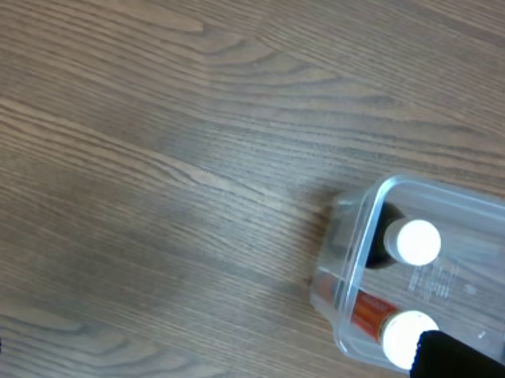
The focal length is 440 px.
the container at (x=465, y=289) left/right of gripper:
Right.
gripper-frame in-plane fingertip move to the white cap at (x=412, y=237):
140mm to the right; 84mm down.
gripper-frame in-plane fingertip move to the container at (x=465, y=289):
244mm to the right; 187mm down.
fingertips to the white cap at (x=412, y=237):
242mm.
